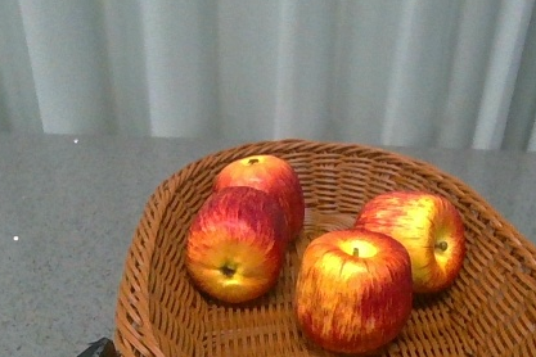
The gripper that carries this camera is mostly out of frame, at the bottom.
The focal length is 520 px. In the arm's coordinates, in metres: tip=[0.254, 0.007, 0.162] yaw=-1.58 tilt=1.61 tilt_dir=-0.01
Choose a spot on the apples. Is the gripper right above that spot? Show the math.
Apples: pixel (354, 292)
Spot straight below the gripper: below the picture
Offset right in the picture ≈ 0.034 m
Offset up in the picture ≈ 0.144 m
Picture right, in the arm's axes = (cos(yaw), sin(yaw)) = (cos(-1.58), sin(-1.58)) = (-0.009, -1.000)
Picture up, in the arm's axes = (-sin(yaw), cos(yaw)) = (1.000, -0.009)
Move = offset right · picture right + offset up · picture up = 0.034 · (-0.009, -1.000) + 0.144 · (1.000, -0.009) = (0.144, -0.035) m
Target = tip + move = (0.254, 0.007) + (0.144, -0.035) = (0.398, -0.028) m
Length of the move = √(0.144² + (-0.035)²) = 0.148 m
Lined up (within 0.02 m)? 0.148 ≥ 0.02, so no
